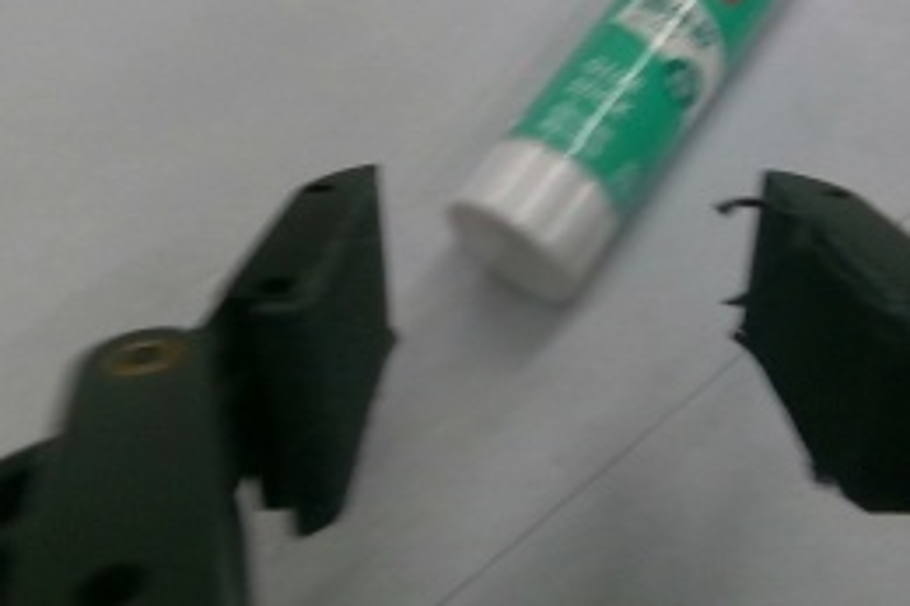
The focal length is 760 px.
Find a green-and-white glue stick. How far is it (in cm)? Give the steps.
Pixel: (642, 71)
Opposite edges: (592, 26), (706, 107)
Span in the image = sqrt((706 - 592)^2 + (107 - 26)^2) = 140 px
Actual span: about 2.5 cm
Depth = focal length * actual span / span in the image = 760 * 2.5 / 140 = 13.6 cm
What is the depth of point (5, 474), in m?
0.071
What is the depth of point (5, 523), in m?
0.070
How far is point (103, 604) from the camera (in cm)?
5.4
